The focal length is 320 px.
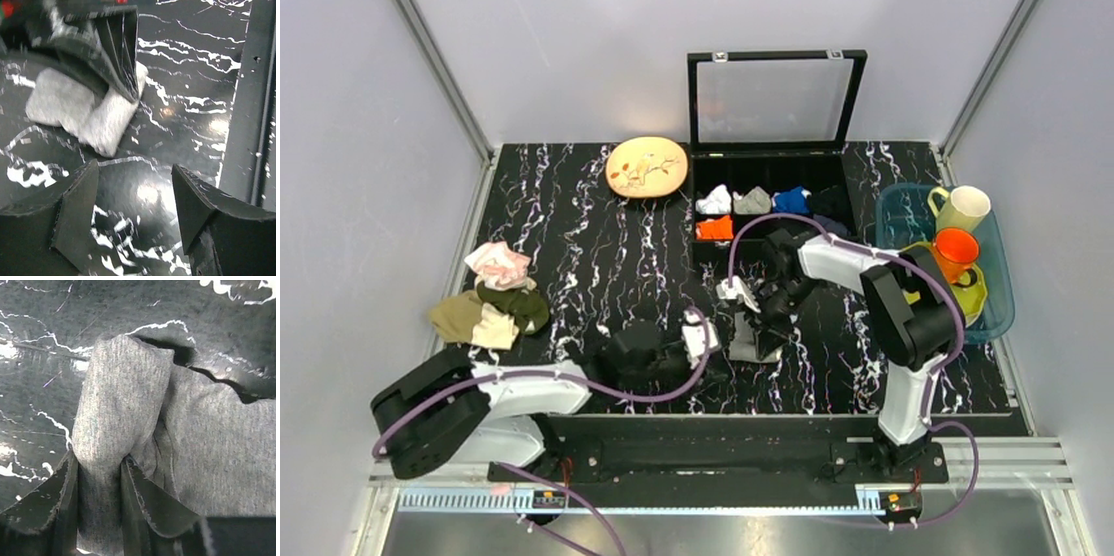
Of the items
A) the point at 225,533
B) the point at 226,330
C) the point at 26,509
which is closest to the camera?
the point at 225,533

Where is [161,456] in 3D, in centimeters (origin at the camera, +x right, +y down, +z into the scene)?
(1.1, 1.8, 15.1)

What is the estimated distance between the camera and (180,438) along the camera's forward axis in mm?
143

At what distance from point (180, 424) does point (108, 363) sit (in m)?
0.044

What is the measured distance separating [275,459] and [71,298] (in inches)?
4.73

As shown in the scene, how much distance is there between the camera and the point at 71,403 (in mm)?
169

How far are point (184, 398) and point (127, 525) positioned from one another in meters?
0.059

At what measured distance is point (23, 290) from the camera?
0.549 ft

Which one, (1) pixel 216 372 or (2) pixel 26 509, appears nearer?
(2) pixel 26 509

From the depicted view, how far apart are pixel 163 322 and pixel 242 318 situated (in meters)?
0.033

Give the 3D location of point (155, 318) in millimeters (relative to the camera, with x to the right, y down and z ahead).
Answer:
(8, -46, 148)

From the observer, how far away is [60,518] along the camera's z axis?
0.084 m

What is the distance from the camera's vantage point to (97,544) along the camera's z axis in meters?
0.135

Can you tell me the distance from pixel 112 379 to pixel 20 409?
86mm

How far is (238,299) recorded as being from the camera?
0.137 metres

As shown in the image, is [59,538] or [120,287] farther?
[120,287]

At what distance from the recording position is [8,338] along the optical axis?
17.5cm

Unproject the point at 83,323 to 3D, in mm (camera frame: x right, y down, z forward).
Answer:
(-28, -48, 160)

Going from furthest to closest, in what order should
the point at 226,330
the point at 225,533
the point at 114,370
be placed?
the point at 226,330
the point at 114,370
the point at 225,533

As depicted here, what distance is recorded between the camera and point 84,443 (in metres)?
0.121

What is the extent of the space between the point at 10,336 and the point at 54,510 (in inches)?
5.05

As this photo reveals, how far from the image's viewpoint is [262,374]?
0.454 feet

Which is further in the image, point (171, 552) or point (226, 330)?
point (226, 330)
